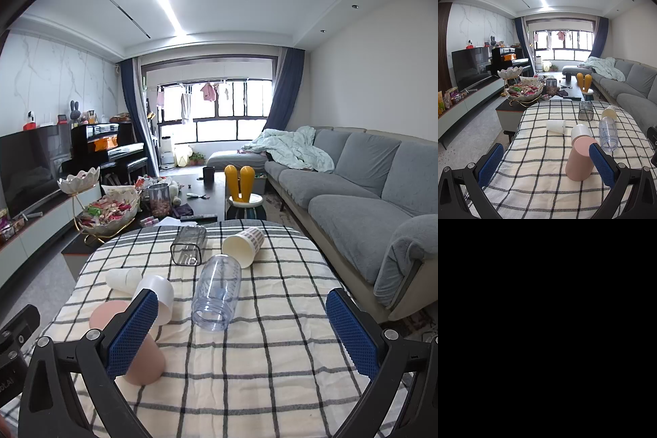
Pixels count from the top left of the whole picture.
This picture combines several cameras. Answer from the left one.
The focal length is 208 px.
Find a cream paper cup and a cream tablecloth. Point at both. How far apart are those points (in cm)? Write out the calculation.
Cream paper cup: pixel (244, 246), depth ~ 41.0 cm
Cream tablecloth: pixel (239, 371), depth ~ 23.1 cm
Difference across the image ~ 15.6 cm
Depth difference = 41.0 - 23.1 = 17.9 cm
Straight-line distance = sqrt(difference across the image**2 + depth difference**2) = sqrt(15.6**2 + 17.9**2) = 23.7 cm
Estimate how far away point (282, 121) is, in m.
3.02
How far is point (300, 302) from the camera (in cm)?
34.1
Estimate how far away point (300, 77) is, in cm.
264.7
